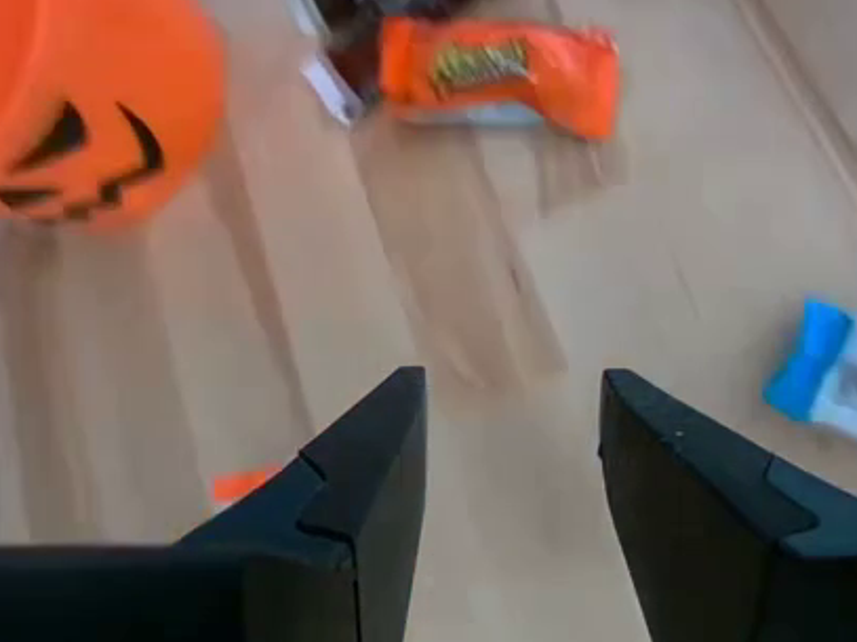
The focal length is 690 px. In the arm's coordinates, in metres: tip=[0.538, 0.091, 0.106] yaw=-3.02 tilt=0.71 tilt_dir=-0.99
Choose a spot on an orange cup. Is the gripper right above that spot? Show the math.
Orange cup: at (11, 53)
Where the gripper would land: (622, 438)
Error right in the image ≈ -0.135 m
Error up in the image ≈ 0.094 m
Image right, in the arm's axes = (cos(yaw), sin(yaw)) = (cos(-3.02), sin(-3.02)) = (-0.993, -0.121)
Image up, in the arm's axes = (-sin(yaw), cos(yaw)) = (0.121, -0.993)
Move = error right × image right + error up × image up = -0.135 × (-0.993, -0.121) + 0.094 × (0.121, -0.993) = (0.145, -0.077) m
Goal = tip + move = (0.538, 0.091) + (0.145, -0.077) = (0.683, 0.014) m
Distance to move = √(0.145² + (-0.077)²) = 0.164 m
Lined up (within 0.02 m)? 0.164 ≥ 0.02, so no
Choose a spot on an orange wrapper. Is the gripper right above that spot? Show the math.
Orange wrapper: at (474, 72)
Where the gripper would land: (622, 438)
Error right in the image ≈ -0.036 m
Error up in the image ≈ 0.113 m
Image right, in the arm's axes = (cos(yaw), sin(yaw)) = (cos(-3.02), sin(-3.02)) = (-0.993, -0.121)
Image up, in the arm's axes = (-sin(yaw), cos(yaw)) = (0.121, -0.993)
Move = error right × image right + error up × image up = -0.036 × (-0.993, -0.121) + 0.113 × (0.121, -0.993) = (0.049, -0.108) m
Goal = tip + move = (0.538, 0.091) + (0.049, -0.108) = (0.587, -0.017) m
Distance to move = √(0.049² + (-0.108)²) = 0.119 m
Lined up (within 0.02 m)? 0.119 ≥ 0.02, so no
